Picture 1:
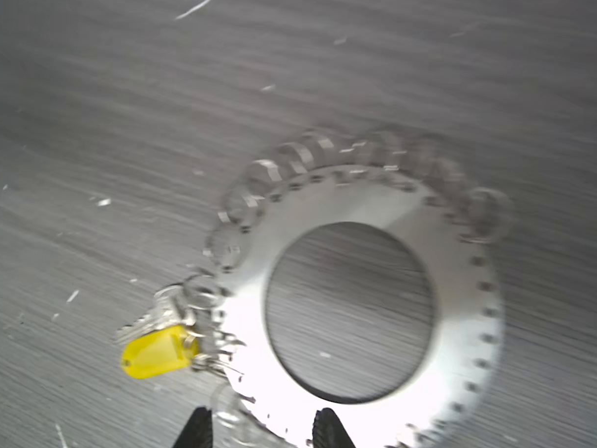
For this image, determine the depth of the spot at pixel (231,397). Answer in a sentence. The camera is separated from the spot at pixel (231,397) by 17.6 cm.
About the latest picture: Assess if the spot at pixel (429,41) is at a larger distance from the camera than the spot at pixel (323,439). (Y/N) Y
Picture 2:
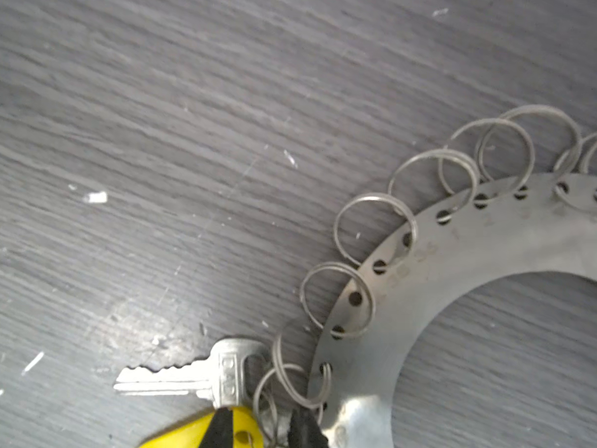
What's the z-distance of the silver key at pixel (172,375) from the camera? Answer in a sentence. From the viewpoint of this photo, the silver key at pixel (172,375) is 10.5 cm away.
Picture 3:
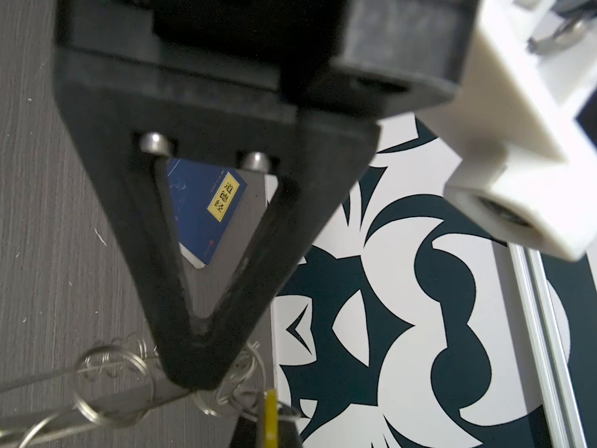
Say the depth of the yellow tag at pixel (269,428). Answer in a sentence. The yellow tag at pixel (269,428) is at a depth of 7.8 cm.
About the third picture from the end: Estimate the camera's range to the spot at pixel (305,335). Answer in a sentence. From the lens, the spot at pixel (305,335) is about 17.3 cm away.
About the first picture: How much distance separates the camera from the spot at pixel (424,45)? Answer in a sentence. The spot at pixel (424,45) is at a depth of 17.2 cm.
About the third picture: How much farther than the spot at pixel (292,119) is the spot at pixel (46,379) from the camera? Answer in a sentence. The front-to-back separation from the spot at pixel (292,119) back to the spot at pixel (46,379) is 23.2 cm.
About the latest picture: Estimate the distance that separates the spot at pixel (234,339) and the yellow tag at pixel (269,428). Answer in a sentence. The actual distance between the spot at pixel (234,339) and the yellow tag at pixel (269,428) is close to 2.3 cm.
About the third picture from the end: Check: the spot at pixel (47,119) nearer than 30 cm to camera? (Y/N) Y
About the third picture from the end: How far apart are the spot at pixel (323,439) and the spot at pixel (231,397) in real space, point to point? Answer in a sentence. Going straight from the spot at pixel (323,439) to the spot at pixel (231,397) covers 11.4 cm.
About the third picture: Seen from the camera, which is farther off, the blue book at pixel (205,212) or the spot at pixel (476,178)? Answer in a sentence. Out of the blue book at pixel (205,212) and the spot at pixel (476,178), the one further from the camera is the blue book at pixel (205,212).
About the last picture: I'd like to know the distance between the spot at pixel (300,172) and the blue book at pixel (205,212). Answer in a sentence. From the spot at pixel (300,172) to the blue book at pixel (205,212) it is 46.4 cm.
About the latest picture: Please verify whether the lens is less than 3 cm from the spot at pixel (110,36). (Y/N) N
